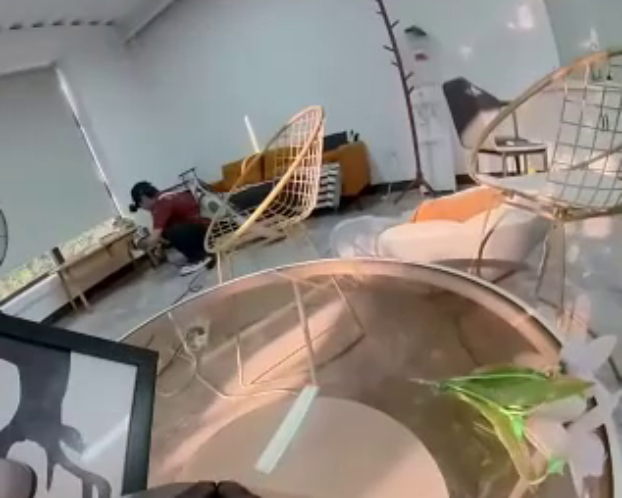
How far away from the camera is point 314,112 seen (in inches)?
36.71

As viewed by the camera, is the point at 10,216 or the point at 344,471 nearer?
the point at 344,471

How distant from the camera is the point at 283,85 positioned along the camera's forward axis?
3.029 m

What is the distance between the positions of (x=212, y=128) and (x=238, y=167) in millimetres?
595

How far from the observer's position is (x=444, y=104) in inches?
96.29

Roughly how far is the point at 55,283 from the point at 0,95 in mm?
2077

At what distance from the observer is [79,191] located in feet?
8.719

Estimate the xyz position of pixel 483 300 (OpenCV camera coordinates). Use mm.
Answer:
(201, 50, 340)

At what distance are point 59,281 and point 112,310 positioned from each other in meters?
0.898

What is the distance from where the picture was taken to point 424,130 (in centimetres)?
253.8

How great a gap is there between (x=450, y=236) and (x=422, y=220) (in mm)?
165

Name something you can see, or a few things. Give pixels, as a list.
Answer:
- green plant (509, 398)

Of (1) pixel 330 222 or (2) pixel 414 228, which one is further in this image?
(1) pixel 330 222

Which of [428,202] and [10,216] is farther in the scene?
[10,216]

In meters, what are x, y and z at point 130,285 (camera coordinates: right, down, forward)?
(-1.644, 0.268, 2.403)

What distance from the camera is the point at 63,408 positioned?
110mm

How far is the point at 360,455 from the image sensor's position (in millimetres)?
406

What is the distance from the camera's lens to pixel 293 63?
291.4 centimetres
